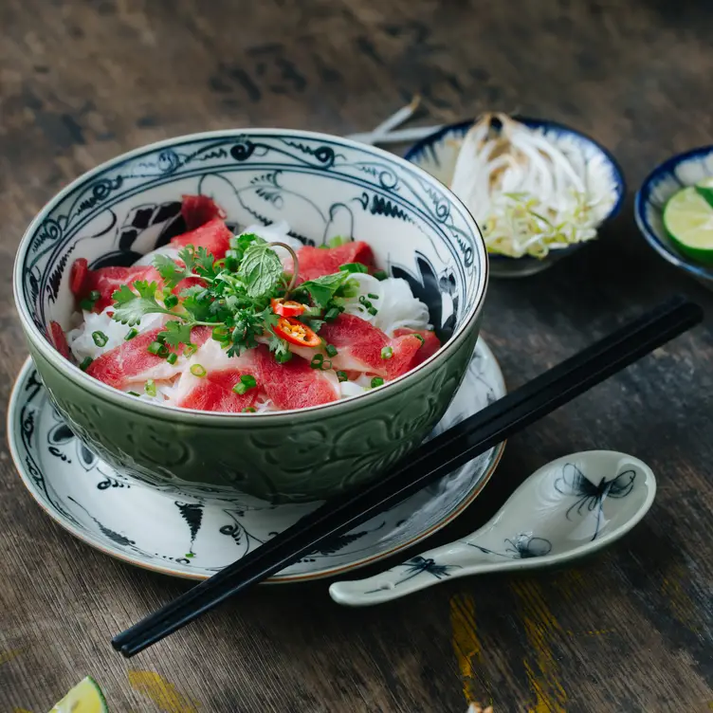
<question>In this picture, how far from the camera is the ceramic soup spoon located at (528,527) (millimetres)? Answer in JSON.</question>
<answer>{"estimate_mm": 442}</answer>
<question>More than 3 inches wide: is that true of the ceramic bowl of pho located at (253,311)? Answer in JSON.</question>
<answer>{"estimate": true}</answer>
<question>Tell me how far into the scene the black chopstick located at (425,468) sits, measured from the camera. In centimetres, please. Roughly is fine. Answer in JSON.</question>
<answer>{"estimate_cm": 43}</answer>
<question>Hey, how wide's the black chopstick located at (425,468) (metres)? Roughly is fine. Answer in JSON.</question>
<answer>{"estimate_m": 0.01}</answer>
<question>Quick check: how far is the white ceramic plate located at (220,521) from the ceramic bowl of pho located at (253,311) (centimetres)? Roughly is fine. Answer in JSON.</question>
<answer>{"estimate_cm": 7}</answer>
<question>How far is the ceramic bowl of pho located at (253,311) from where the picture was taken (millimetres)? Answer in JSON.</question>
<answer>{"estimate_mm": 438}</answer>
